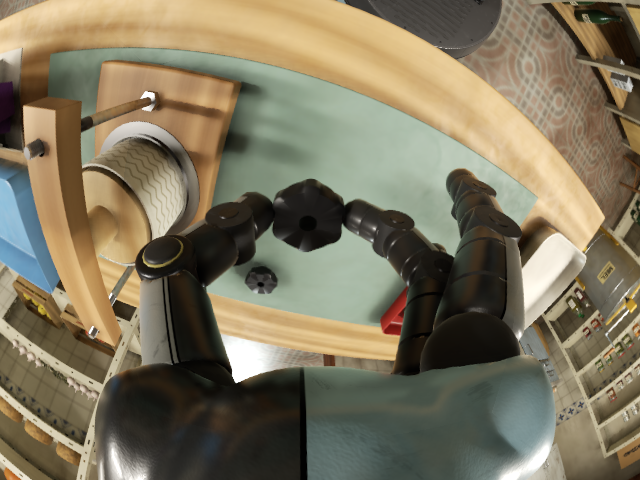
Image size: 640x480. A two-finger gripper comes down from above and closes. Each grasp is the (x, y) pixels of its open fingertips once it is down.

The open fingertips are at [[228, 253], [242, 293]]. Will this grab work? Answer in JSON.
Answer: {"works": false, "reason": "misses"}

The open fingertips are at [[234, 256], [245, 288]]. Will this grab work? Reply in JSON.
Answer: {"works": false, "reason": "slips"}

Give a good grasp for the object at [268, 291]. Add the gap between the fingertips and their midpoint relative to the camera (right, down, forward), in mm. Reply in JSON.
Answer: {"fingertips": [[240, 269], [285, 279]], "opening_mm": 67, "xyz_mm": [-83, 50, 359]}

